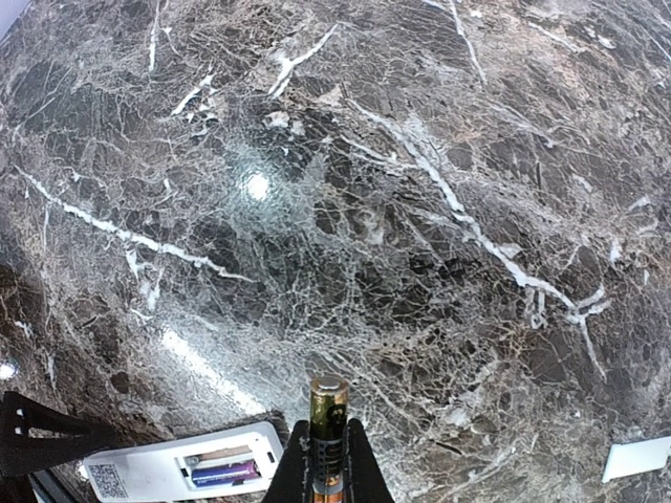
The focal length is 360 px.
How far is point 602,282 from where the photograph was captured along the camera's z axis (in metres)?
0.17

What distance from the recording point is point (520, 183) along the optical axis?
7.24 inches

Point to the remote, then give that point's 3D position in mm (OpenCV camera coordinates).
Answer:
(157, 473), at (-101, 133, 172)

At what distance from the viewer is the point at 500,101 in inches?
7.52

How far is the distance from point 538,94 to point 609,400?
0.648ft

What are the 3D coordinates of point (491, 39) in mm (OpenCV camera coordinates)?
(112, -145, 197)

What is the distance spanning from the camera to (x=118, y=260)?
215 mm

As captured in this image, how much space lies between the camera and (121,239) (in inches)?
8.53

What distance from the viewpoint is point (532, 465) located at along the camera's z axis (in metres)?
0.16

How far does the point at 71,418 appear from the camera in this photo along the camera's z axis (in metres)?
0.17

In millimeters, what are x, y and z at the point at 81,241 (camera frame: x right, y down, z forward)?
(-180, -8, 222)

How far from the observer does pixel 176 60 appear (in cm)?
22.9

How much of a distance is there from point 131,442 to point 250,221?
0.570ft

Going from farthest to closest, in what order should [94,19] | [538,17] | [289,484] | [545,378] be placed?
[94,19] → [538,17] → [545,378] → [289,484]

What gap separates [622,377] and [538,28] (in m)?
0.24

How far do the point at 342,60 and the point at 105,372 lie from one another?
263mm

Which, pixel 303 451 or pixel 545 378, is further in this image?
pixel 545 378

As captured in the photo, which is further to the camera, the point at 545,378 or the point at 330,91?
the point at 330,91
